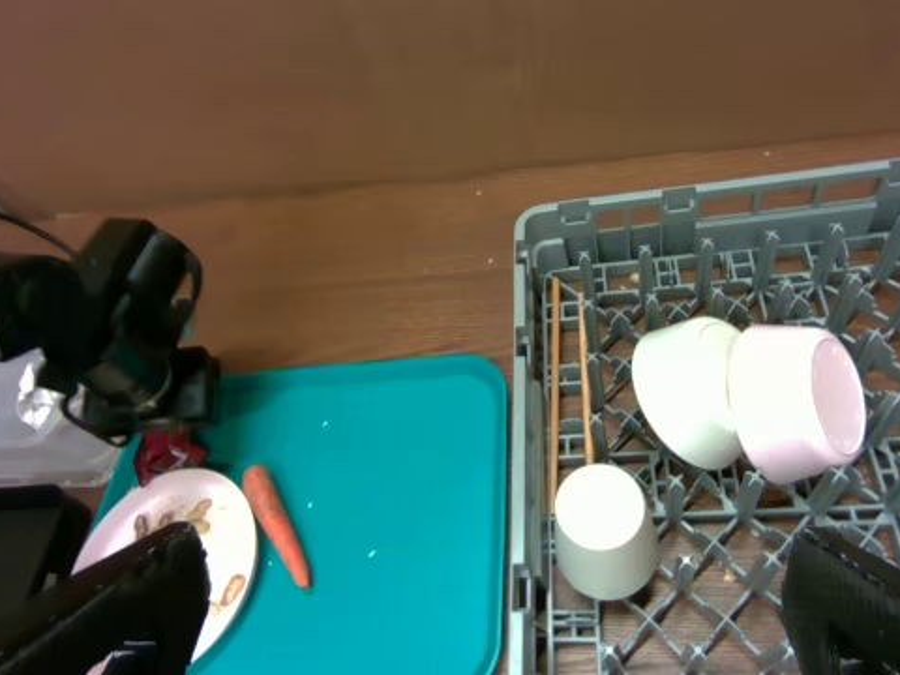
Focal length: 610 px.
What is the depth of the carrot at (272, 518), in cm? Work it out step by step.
Real size ≈ 12.5 cm
Edge pixels: (250, 467), (304, 589)
Apparent size = √((304 − 250)² + (589 − 467)²) = 133 px
Depth = focal length × real size / apparent size = 610 × 12.5 / 133 = 57.3 cm
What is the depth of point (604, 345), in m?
0.58
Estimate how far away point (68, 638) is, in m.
0.07
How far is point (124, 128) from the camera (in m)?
0.77
